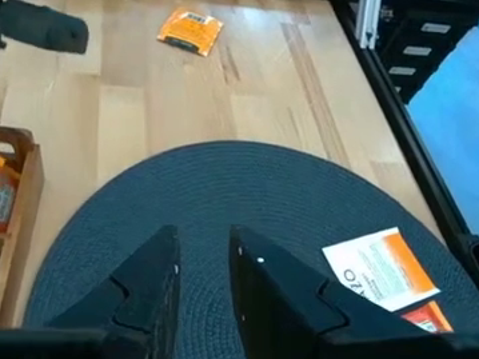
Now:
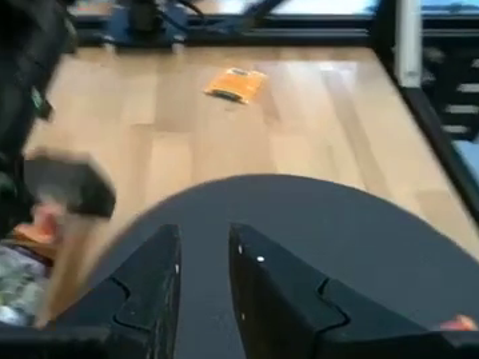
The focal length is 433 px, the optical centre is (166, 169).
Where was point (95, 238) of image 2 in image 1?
[42, 217]
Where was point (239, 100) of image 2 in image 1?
[196, 51]
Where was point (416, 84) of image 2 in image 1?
[372, 46]
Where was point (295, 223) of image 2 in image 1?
[261, 197]
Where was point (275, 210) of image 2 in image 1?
[240, 182]
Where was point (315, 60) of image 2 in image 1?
[273, 10]
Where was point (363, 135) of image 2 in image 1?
[323, 99]
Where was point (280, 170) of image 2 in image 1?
[242, 135]
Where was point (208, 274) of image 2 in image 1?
hidden
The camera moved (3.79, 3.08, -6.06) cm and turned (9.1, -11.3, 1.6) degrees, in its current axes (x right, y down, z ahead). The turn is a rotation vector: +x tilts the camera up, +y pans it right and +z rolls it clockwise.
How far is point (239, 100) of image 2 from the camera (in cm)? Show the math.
In image 1: (196, 51)
Lens distortion: small
Without the rotation = (196, 51) rotated by (-9.1, 11.3, -1.6) degrees = (280, 118)
Shift in x = 280 - 239 = 41 px
Pixels from centre = 280 - 166 = 114 px
Depth = (focal length × move right - pixels from centre × move ahead) / shift = (433 × 3.79 - 114 × (-6.06)) / 41 = (1641.07 - (-690.84)) / 41 = 2331.91 / 41 = 56.9 cm
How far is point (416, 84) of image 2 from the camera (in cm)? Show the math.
In image 1: (372, 46)
Lens distortion: small
Without the rotation = (372, 46) rotated by (-9.1, 11.3, -1.6) degrees = (476, 100)
Shift in x = 476 - 416 = 60 px
Pixels from centre = 476 - 166 = 310 px
Depth = (focal length × move right - pixels from centre × move ahead) / shift = (433 × 3.79 - 310 × (-6.06)) / 60 = (1641.07 - (-1878.6)) / 60 = 3519.67 / 60 = 58.7 cm
